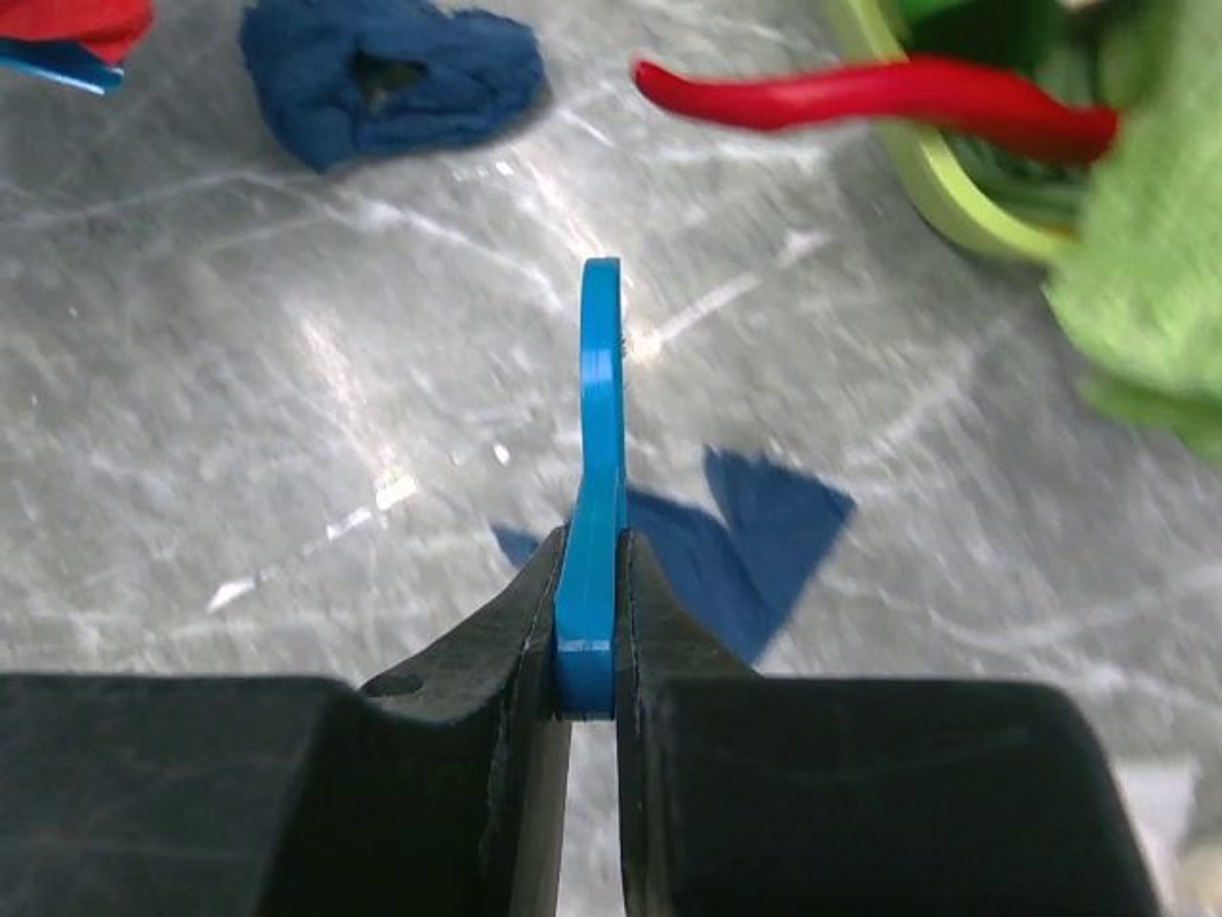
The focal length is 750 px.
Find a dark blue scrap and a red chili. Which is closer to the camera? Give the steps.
Dark blue scrap: pixel (739, 574), depth ≈ 33.0 cm
Red chili: pixel (986, 104), depth ≈ 23.7 cm
Comparison: 23.7 < 33.0
Answer: red chili
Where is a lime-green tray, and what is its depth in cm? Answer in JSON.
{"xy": [948, 199], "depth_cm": 25.6}
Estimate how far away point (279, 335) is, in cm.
33.9
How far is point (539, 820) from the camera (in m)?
0.074
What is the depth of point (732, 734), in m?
0.031
